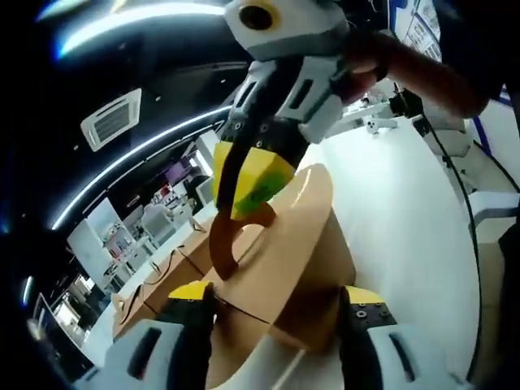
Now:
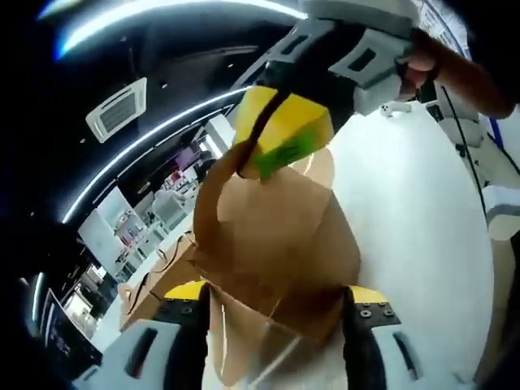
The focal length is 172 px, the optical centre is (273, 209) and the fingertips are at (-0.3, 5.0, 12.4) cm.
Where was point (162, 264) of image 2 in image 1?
[155, 276]
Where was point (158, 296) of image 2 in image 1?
[152, 307]
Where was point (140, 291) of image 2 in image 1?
[134, 302]
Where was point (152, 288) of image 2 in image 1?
[146, 299]
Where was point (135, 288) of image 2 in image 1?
[128, 299]
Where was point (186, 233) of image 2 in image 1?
[178, 247]
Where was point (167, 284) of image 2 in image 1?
[161, 296]
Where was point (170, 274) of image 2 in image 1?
[163, 286]
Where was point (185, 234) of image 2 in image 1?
[177, 248]
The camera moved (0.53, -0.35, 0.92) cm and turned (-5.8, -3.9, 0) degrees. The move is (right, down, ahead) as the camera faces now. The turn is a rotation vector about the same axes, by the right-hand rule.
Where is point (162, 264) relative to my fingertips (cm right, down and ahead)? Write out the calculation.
In image 1: (155, 276)
Lens distortion: too large to triangulate
Depth ≈ 20.7 cm
Right of the camera ≈ -16.5 cm
Down from the camera ≈ 8.1 cm
Offset = (right, down, depth) - fingertips = (-16.5, 8.1, 20.7) - (-0.3, 5.0, 12.4) = (-16.2, 3.1, 8.3) cm
Would the fingertips close on that exact spot? no
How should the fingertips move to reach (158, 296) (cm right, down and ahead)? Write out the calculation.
In image 1: (152, 307)
Lens distortion: too large to triangulate
Depth ≈ 17.3 cm
Right of the camera ≈ -15.7 cm
Down from the camera ≈ 11.8 cm
Offset = (right, down, depth) - fingertips = (-15.7, 11.8, 17.3) - (-0.3, 5.0, 12.4) = (-15.4, 6.8, 4.9) cm
Would the fingertips close on that exact spot? no
